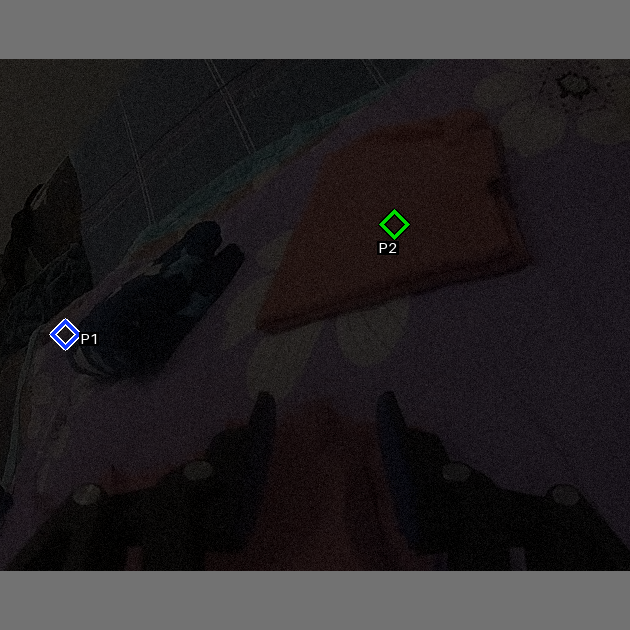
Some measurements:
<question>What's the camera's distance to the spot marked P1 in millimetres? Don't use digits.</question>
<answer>Seven hundred fourteen millimetres</answer>
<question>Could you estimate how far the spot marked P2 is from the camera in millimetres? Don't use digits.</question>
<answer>Two hundred sixty-one millimetres</answer>
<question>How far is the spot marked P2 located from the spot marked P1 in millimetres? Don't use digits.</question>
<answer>Seven hundred eighty-two millimetres</answer>
